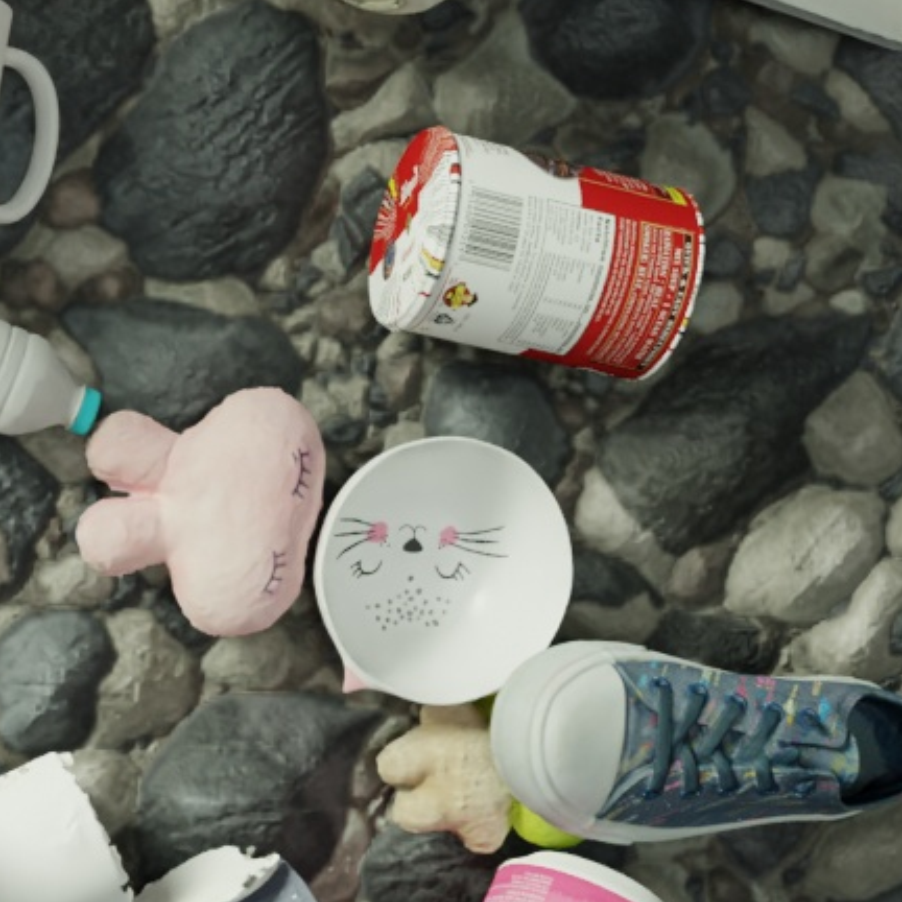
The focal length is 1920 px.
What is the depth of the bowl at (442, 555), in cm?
83.7
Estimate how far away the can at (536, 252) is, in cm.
81.8
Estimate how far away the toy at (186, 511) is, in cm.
81.2
